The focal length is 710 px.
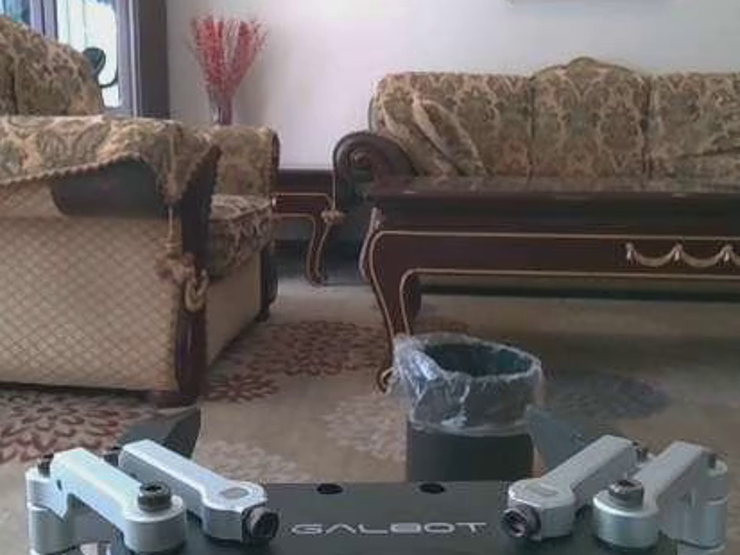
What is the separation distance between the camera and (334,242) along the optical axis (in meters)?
3.208

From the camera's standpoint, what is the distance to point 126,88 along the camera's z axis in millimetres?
3184

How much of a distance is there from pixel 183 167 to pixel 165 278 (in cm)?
22.5

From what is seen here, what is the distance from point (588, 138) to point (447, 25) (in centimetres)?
88.0

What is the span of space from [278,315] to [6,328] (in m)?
1.014

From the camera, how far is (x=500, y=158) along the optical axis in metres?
3.175

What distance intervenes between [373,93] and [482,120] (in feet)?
2.025

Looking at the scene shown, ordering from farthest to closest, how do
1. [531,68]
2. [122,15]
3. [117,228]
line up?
[531,68]
[122,15]
[117,228]

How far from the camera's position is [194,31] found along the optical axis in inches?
129.21

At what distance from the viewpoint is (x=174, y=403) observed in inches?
61.74

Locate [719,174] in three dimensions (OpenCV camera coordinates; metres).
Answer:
(1.423, -0.422, 2.951)

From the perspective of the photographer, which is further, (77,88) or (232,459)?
(77,88)

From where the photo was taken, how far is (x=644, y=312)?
2535 mm

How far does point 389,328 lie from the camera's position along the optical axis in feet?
5.584

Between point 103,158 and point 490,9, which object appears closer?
point 103,158

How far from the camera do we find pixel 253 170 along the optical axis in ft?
7.212

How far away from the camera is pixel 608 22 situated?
11.029ft

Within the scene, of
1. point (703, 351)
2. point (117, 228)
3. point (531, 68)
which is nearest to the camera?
point (117, 228)

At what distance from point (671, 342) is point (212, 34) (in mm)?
2390

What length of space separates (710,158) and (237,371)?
2.221m

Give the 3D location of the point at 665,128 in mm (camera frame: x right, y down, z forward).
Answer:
(1281, -651, 3126)

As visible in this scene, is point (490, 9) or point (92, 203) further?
point (490, 9)

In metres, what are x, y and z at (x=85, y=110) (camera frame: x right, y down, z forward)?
(-0.817, -0.479, 1.963)
